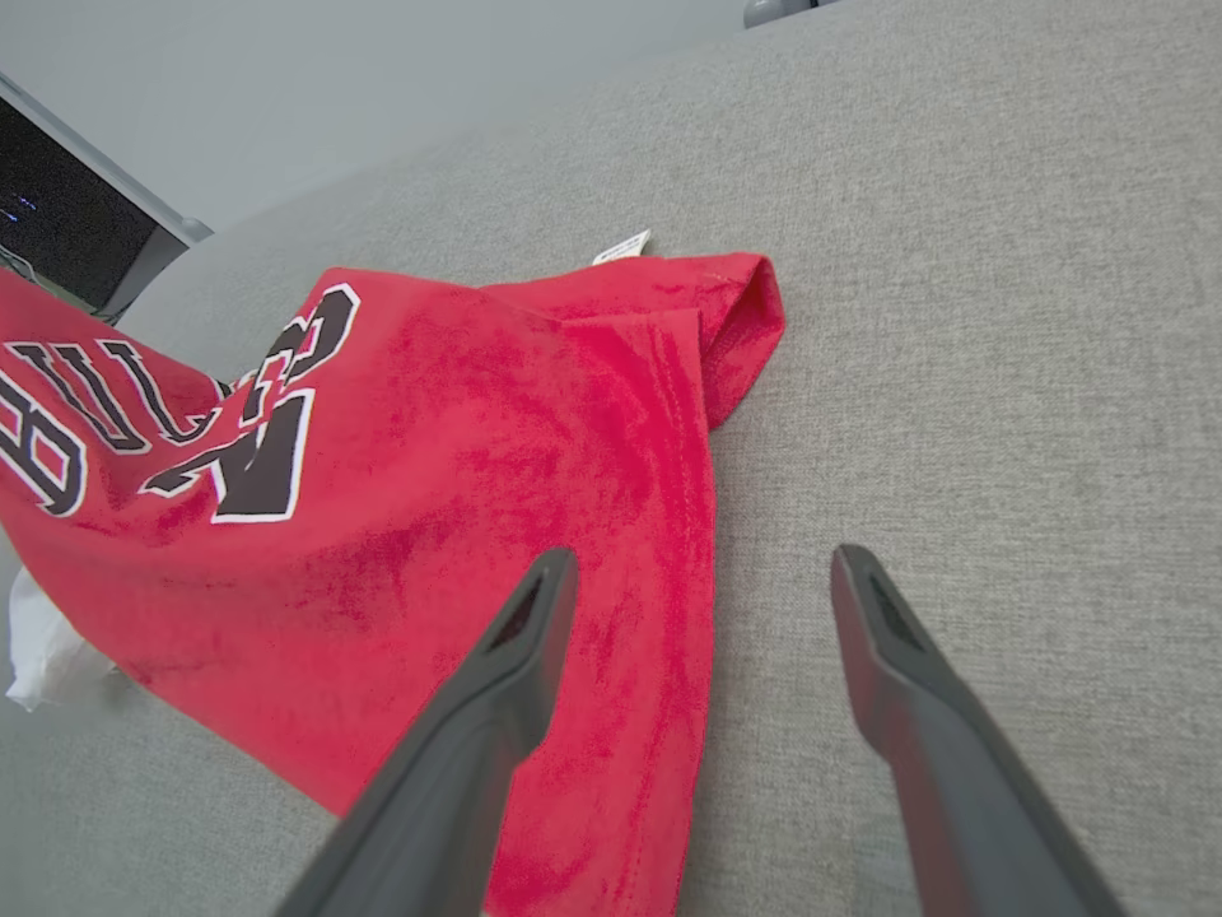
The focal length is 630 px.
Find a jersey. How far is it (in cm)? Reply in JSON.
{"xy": [414, 511], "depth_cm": 17.3}
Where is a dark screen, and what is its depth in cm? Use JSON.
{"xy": [31, 209], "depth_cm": 130.1}
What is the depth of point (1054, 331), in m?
0.158
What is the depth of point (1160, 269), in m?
0.155
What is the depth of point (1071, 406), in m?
0.147
